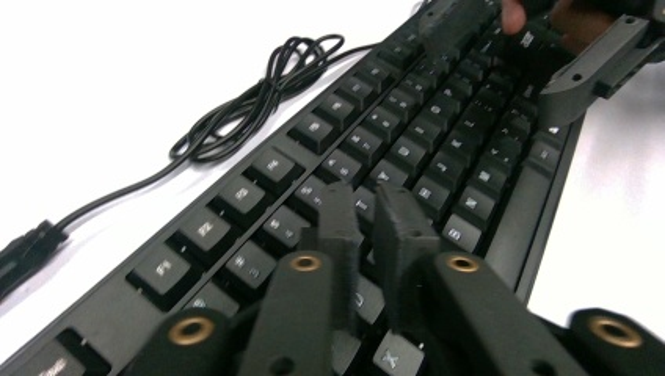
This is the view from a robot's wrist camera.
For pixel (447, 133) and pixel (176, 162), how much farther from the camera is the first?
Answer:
Just about 3 cm.
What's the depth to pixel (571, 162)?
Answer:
18 cm or so.
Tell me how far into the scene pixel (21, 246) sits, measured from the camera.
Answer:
I'd say 12 cm.
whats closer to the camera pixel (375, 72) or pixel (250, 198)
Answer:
Pixel (250, 198) is closer.
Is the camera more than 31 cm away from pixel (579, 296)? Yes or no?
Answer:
No.
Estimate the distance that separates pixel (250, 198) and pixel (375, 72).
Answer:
Roughly 10 cm in a straight line.
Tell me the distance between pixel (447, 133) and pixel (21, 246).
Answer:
About 19 cm.
